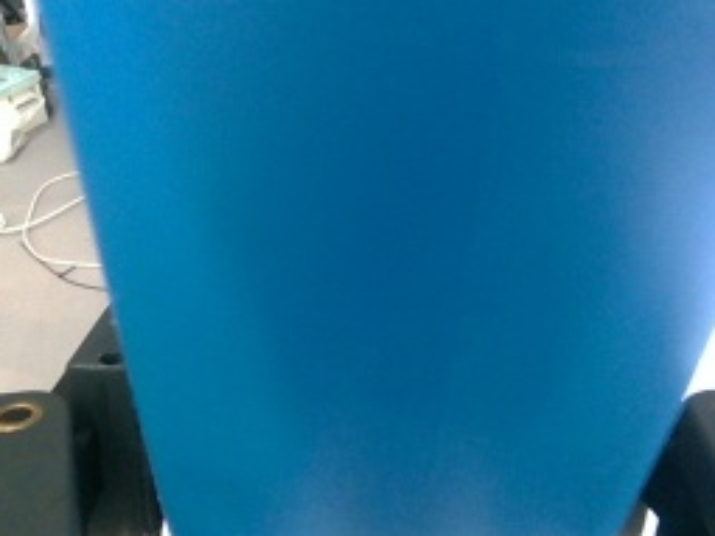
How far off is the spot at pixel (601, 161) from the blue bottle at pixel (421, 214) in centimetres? 1.3 centimeters
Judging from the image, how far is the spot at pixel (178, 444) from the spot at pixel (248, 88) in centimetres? 3.7 centimeters
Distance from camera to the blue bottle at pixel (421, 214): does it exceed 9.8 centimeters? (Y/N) N
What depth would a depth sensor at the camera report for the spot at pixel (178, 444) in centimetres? 5.9 centimeters
